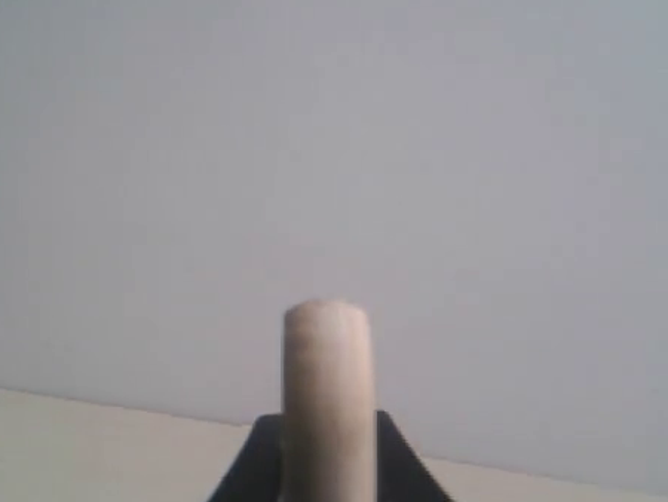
Which one is more in the foreground, pixel (x=496, y=331) or pixel (x=354, y=339)? Answer: pixel (x=354, y=339)
how far away is pixel (x=171, y=227) from the camera in this shot Answer: 21.4 in
Report the depth value at pixel (x=14, y=306). Answer: 22.5 in
From the camera, how far is pixel (x=69, y=222)? Answer: 21.7 in
What is the distance between pixel (x=468, y=354) and pixel (x=69, y=222), measured point to point? Answer: 12.4 in
Give me the range from the camera to pixel (x=468, y=354). Answer: 21.4 in
Give the 3D distance separating pixel (x=539, y=397) and pixel (x=171, y=227). Answer: 11.8 in
